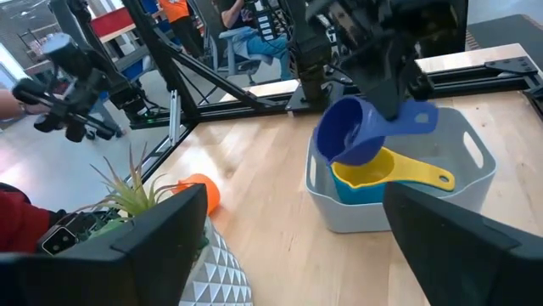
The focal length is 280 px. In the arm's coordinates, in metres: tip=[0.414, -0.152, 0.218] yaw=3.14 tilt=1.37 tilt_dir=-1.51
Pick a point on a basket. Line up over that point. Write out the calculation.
Basket: pixel (475, 170)
Going straight down, the gripper lands: below the image
Error right in the image ~ 0.184 m
Error up in the image ~ 0.169 m
Image right, in the arm's axes = (cos(yaw), sin(yaw)) = (cos(3.14), sin(3.14)) = (-1.000, 0.002)
Image up, in the arm's axes = (-sin(yaw), cos(yaw)) = (-0.002, -1.000)
Move = error right * image right + error up * image up = 0.184 * (-1.000, 0.002) + 0.169 * (-0.002, -1.000) = (-0.184, -0.169) m
Goal = tip + move = (0.414, -0.152) + (-0.184, -0.169) = (0.230, -0.321) m
Length of the move = sqrt((-0.184)**2 + (-0.169)**2) = 0.250 m
Lined up to begin with (within 0.02 m)? 0.250 >= 0.02, so no
